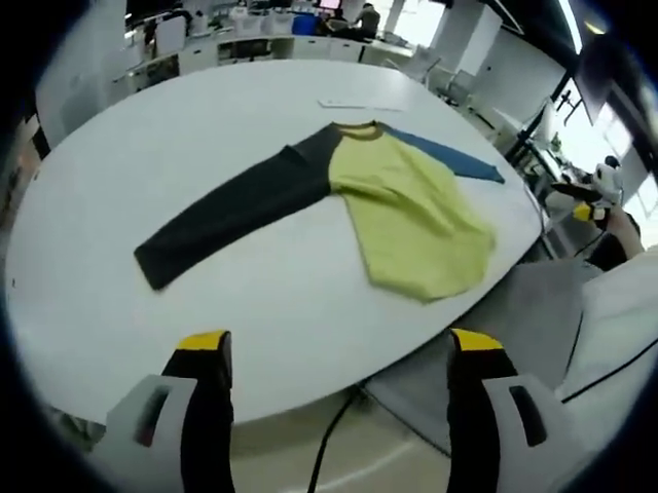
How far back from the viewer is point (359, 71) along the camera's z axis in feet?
2.659

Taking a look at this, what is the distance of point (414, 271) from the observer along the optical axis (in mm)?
298

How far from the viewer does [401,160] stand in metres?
0.434

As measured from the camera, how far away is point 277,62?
0.723 m

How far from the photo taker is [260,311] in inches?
9.22

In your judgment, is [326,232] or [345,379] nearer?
[345,379]

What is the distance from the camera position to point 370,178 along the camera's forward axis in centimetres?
36.6

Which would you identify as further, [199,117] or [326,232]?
[199,117]

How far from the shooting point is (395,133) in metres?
0.499

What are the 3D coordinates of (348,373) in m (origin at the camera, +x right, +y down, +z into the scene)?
(0.012, 0.151, 0.218)

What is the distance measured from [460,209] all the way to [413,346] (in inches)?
11.09

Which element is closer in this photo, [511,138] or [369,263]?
[369,263]

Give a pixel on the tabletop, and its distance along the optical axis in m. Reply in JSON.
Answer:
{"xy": [257, 297], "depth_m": 0.242}

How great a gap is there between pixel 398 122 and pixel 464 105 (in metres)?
3.309

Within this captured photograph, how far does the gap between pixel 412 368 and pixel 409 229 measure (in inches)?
8.28

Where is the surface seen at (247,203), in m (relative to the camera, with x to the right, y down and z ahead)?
(-0.133, -0.056, 0.299)

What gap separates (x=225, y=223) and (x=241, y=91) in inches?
20.19

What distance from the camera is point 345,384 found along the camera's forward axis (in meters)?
0.210
